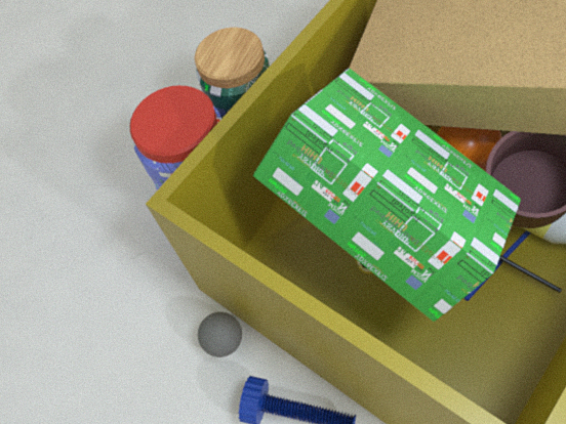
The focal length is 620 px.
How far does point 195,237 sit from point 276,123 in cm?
14.8

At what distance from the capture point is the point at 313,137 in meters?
0.40

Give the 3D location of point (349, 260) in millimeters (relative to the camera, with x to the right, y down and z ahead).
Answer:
(62, 46, 588)

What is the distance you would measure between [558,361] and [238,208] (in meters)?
0.28

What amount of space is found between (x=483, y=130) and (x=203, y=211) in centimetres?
25.9

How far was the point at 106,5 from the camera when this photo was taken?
0.81m

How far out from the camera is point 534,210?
53.6cm

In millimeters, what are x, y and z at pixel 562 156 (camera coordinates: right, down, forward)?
(227, -46, 516)

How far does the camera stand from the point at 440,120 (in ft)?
1.64

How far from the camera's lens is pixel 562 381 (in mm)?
383

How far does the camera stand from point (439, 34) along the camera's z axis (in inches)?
18.65

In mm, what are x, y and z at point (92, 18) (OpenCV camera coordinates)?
(-249, -253, 797)

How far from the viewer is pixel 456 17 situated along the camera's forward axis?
1.552 ft

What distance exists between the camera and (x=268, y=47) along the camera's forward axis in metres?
0.73

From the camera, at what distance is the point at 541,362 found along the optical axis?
0.53m
